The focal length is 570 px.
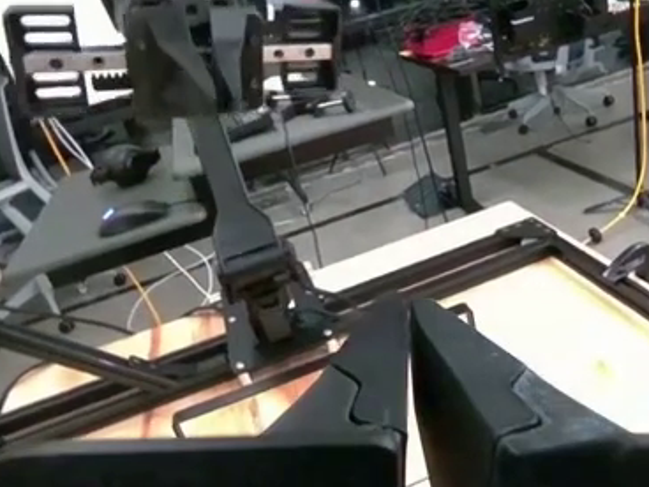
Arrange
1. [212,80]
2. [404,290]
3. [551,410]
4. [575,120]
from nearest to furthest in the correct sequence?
[551,410]
[212,80]
[404,290]
[575,120]

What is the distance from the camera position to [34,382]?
2.565 feet

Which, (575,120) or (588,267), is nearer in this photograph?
(588,267)

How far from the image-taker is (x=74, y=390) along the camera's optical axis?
0.723m

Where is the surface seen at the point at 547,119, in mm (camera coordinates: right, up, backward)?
(1441, 802, -3552)

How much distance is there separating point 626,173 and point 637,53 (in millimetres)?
661

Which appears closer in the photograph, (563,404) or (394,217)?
(563,404)

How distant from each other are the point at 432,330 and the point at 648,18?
2876 mm

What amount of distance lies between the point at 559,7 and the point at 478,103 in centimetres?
145.3

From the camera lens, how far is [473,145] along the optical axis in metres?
3.607

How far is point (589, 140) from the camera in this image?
10.598 ft

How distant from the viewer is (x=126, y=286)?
3101 mm

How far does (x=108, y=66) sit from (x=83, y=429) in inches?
19.55

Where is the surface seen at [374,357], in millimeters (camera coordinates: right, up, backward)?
(7, -15, -77)

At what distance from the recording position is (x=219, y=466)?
3.5 centimetres

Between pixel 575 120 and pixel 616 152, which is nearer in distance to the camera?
pixel 616 152

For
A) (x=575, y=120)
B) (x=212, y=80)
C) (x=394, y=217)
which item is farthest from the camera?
(x=575, y=120)

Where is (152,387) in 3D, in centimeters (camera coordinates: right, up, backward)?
(-19.4, -16.3, -67.4)

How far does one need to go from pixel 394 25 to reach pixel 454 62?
4.182 feet

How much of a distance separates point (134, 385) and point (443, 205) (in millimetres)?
2416

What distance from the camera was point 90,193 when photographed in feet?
4.337

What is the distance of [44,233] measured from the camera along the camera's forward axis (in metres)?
1.163

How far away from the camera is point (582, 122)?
3455mm
